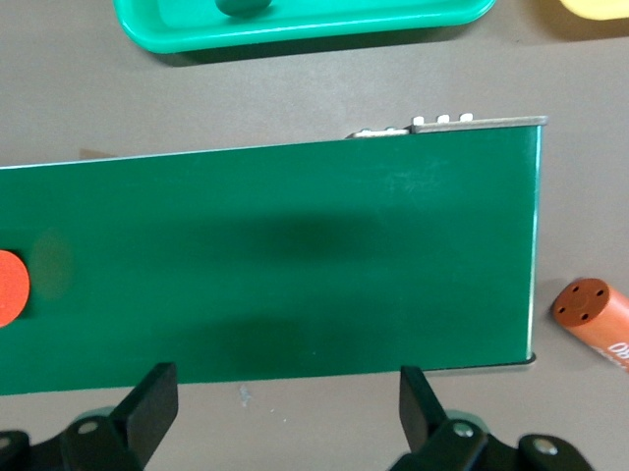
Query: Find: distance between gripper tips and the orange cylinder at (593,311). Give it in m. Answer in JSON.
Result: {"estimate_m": 0.240}
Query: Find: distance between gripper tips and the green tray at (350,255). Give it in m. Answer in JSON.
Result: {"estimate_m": 0.089}
